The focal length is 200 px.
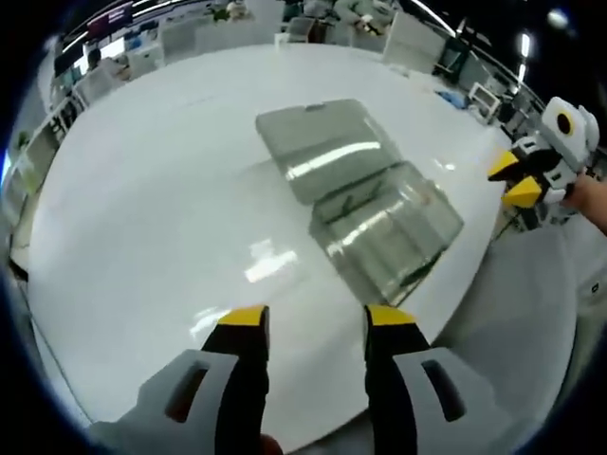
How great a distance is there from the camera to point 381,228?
23.3 centimetres

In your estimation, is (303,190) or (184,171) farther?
(184,171)

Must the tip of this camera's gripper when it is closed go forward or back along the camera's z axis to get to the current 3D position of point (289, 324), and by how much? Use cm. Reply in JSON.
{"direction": "forward", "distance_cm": 4.1}

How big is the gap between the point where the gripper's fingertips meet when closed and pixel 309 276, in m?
0.069

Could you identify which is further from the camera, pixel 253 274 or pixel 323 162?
pixel 323 162

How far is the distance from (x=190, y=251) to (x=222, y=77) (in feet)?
1.685

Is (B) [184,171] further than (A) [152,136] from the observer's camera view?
No

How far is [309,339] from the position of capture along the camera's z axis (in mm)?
161

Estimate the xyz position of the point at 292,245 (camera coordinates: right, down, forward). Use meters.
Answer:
(-0.020, 0.027, 0.207)

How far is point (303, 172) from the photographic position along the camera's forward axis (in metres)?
0.203

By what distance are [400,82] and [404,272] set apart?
796 millimetres

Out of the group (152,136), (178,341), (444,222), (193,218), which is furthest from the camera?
(152,136)

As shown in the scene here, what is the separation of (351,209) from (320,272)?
8.7 centimetres

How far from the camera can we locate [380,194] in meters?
0.261

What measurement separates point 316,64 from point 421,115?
400 millimetres

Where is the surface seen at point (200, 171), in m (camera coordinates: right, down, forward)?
(-0.152, -0.066, 0.239)

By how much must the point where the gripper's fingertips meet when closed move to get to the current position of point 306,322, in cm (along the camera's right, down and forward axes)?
(-0.2, 4.4, 4.4)

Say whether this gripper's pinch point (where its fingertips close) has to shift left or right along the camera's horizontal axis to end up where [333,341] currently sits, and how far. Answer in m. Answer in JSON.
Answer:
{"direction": "right", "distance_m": 0.022}

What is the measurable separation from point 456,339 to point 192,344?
29.8 cm

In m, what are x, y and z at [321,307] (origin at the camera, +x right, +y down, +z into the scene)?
(0.009, 0.083, 0.179)

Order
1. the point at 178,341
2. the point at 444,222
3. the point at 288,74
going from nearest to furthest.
the point at 178,341, the point at 444,222, the point at 288,74

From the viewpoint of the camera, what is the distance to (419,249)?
0.227 meters

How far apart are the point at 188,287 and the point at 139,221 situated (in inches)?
4.63

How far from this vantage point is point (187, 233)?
192 mm

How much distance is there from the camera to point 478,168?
39.0 cm

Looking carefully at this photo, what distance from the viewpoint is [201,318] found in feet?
0.499

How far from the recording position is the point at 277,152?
7.81 inches
